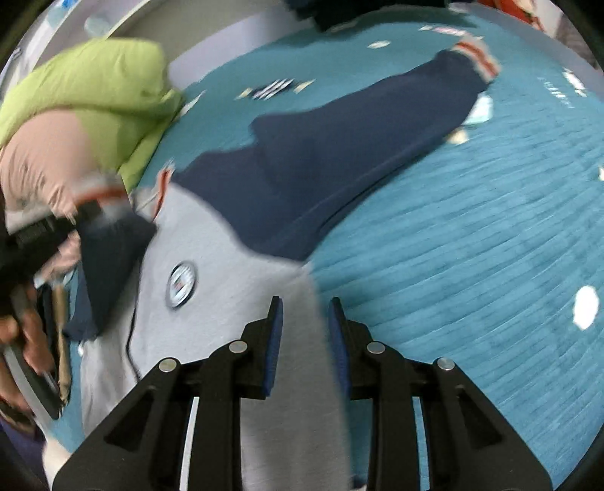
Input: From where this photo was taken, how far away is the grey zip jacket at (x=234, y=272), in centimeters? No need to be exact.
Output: roughly 19 cm
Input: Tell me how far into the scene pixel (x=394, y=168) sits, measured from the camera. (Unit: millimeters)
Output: roughly 179 mm
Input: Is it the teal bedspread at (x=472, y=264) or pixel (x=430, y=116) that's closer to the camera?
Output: the teal bedspread at (x=472, y=264)
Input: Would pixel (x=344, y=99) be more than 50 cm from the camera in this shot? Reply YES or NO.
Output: NO
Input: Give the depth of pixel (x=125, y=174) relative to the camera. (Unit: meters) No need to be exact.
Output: roughly 0.36 m
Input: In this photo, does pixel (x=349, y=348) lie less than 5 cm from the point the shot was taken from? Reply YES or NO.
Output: NO
